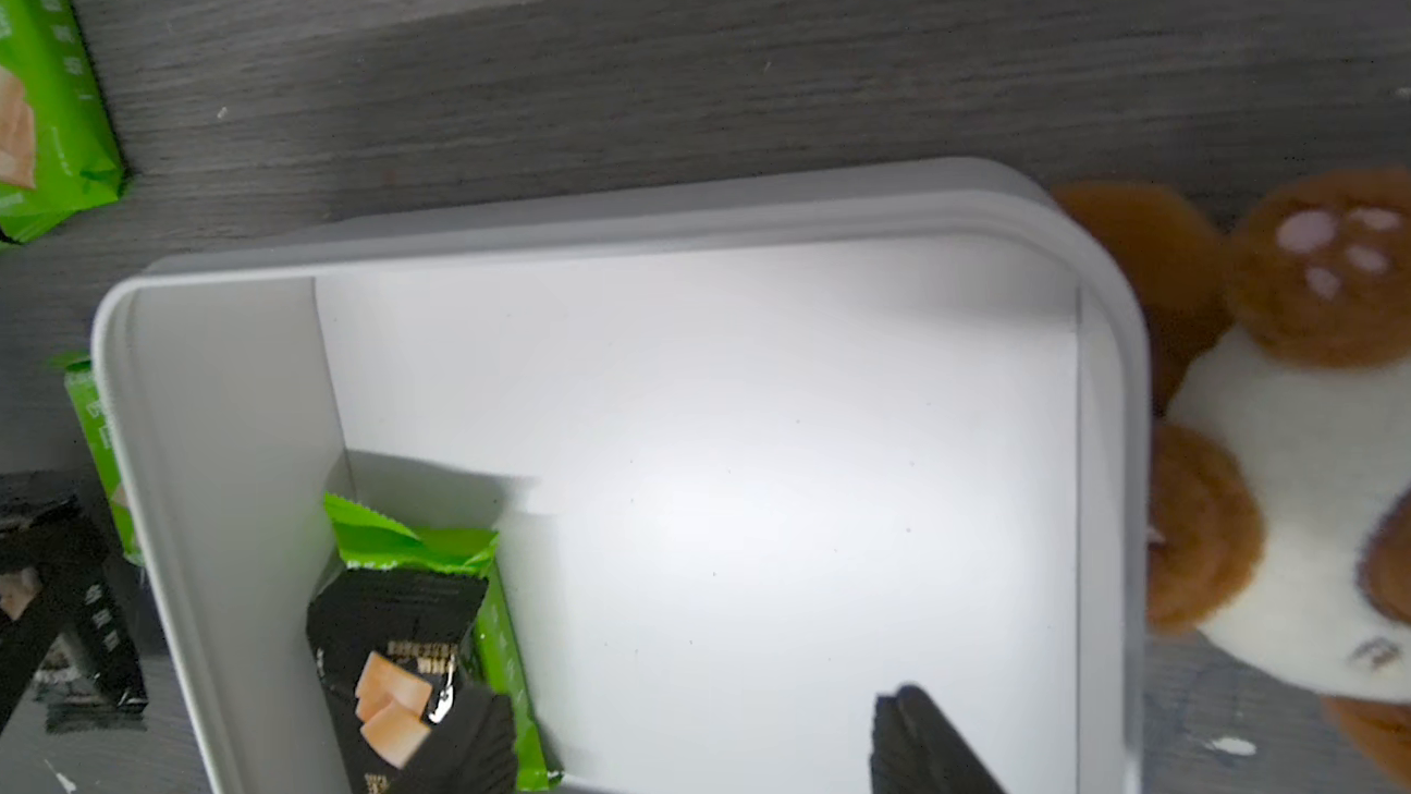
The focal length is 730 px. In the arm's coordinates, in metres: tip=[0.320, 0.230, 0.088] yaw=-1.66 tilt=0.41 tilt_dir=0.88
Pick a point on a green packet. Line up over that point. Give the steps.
Green packet: at (507, 638)
Where the gripper would land: (832, 470)
Offset right in the picture ≈ -0.081 m
Offset up in the picture ≈ -0.053 m
Picture right, in the arm's axes = (cos(yaw), sin(yaw)) = (cos(-1.66), sin(-1.66)) = (-0.089, -0.996)
Picture up, in the arm's axes = (-sin(yaw), cos(yaw)) = (0.996, -0.089)
Move = offset right × picture right + offset up × picture up = -0.081 × (-0.089, -0.996) + (-0.053) × (0.996, -0.089) = (-0.046, 0.085) m
Target = tip + move = (0.320, 0.230) + (-0.046, 0.085) = (0.274, 0.315) m
Distance to move = √((-0.046)² + 0.085²) = 0.097 m
Lined up to begin with (within 0.02 m)? 0.097 ≥ 0.02, so no
